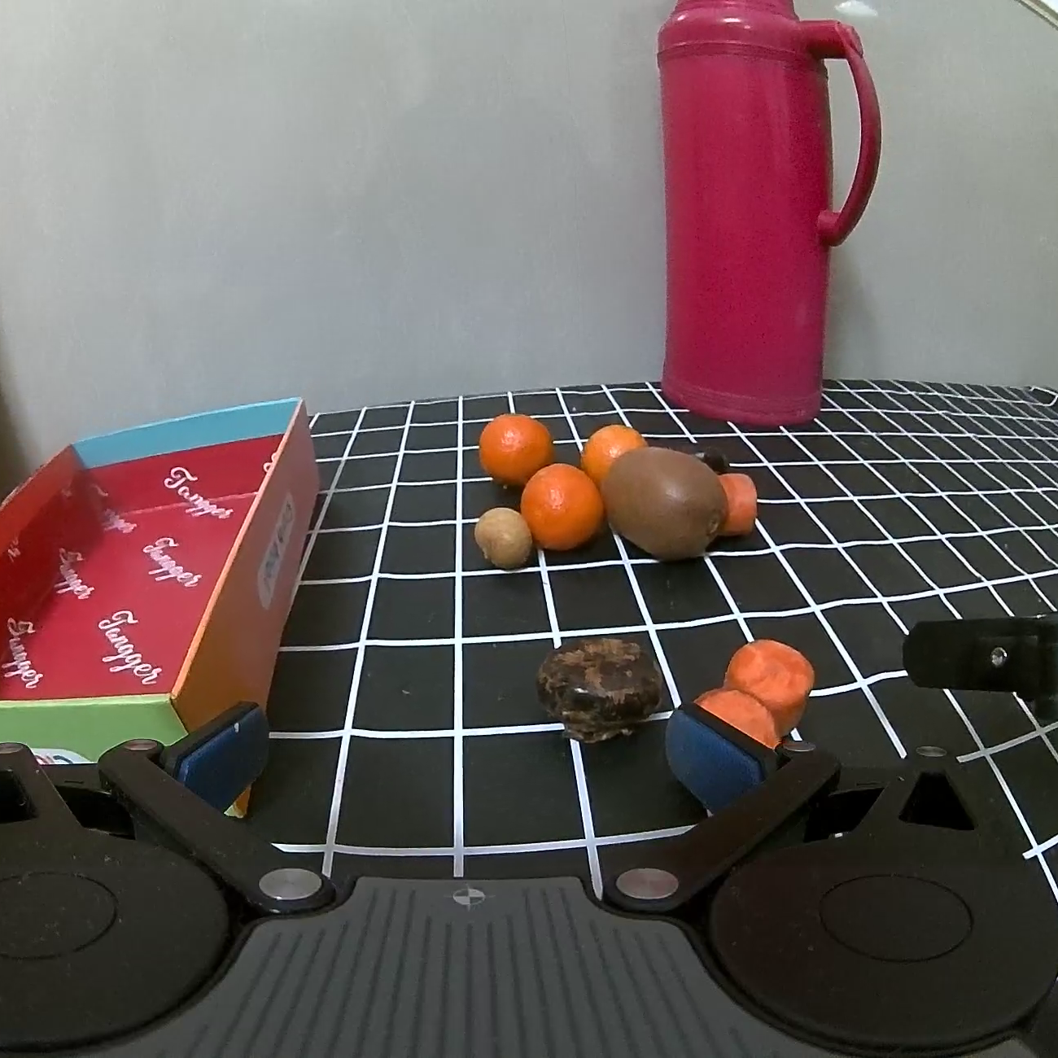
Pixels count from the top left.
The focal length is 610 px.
Q1. In pixel coordinates where y counts downward from the top row, which of the tall pink thermos jug or the kiwi has the larger y value?
A1. The kiwi.

Q2. The tall pink thermos jug gets reached by a sideways scan starting at the image centre if the scan goes which way, right or left?
A2. Right.

Q3. If you subtract the horizontal image position of the tall pink thermos jug from that of the dark lumpy fruit @ (596, 688), measured from the left edge, is the result positive?
A3. No.

Q4. If this picture were rotated 90 degrees clockwise, which of the tall pink thermos jug or the kiwi would be further left?
A4. The kiwi.

Q5. Which side border of the image, left or right, has more space between it and the cardboard box @ (242, 554)?
A5. Right.

